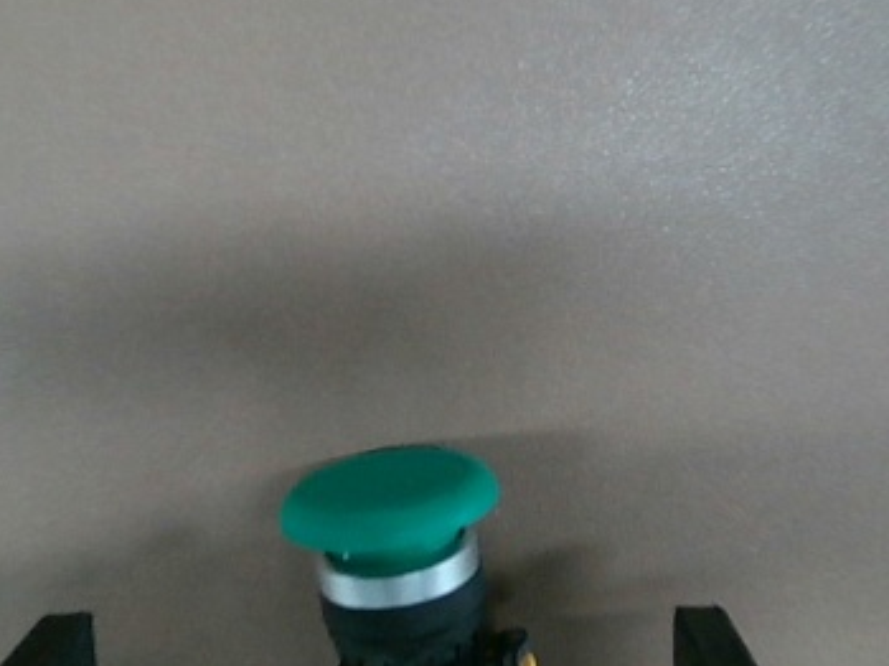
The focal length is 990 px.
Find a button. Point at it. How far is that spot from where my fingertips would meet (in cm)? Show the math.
Where the fingertips would meet: pixel (386, 629), depth ≈ 16.4 cm
Button: pixel (394, 535), depth ≈ 16.4 cm
Forward = object depth − fingertip depth = 16.4 − 16.4 = 0.0 cm
Right of the fingertips ≈ 0.1 cm
Down from the fingertips ≈ -1.6 cm
Straight-line distance = √(forward² + right² + down²) = √(0.0² + 0.1² + (-1.6)²) = 1.6 cm
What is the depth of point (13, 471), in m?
0.197
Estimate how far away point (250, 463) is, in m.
0.194
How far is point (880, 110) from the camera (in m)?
0.183
